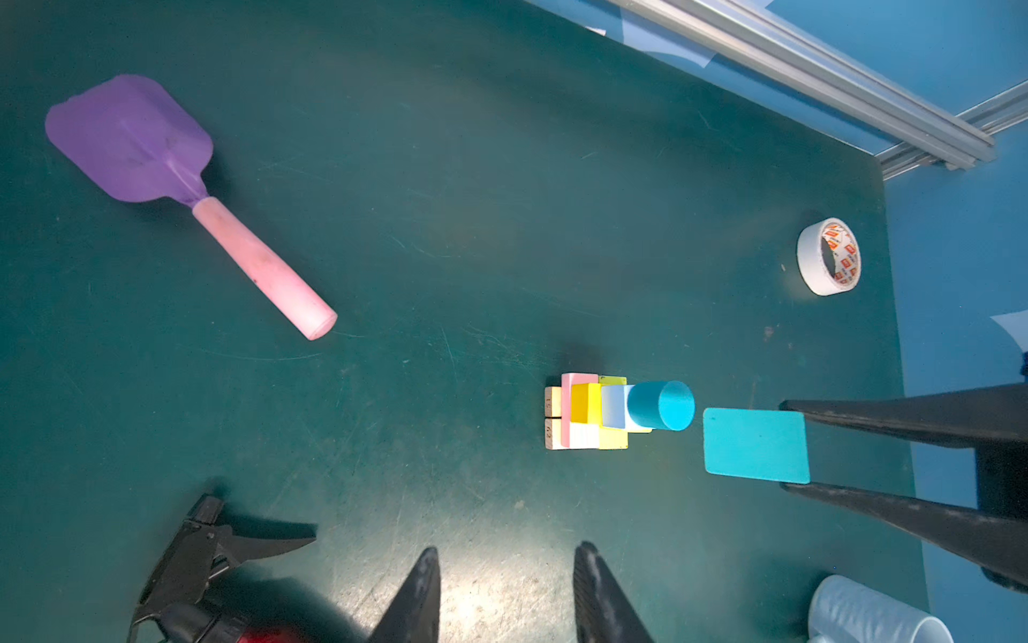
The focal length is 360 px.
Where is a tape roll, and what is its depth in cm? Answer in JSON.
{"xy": [826, 239], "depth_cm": 48.6}
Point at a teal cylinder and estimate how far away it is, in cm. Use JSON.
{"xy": [662, 403], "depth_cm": 23.0}
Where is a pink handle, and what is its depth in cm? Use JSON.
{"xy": [265, 269], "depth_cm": 23.7}
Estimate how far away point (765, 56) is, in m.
0.38
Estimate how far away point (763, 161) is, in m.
0.47
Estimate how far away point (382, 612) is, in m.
0.27
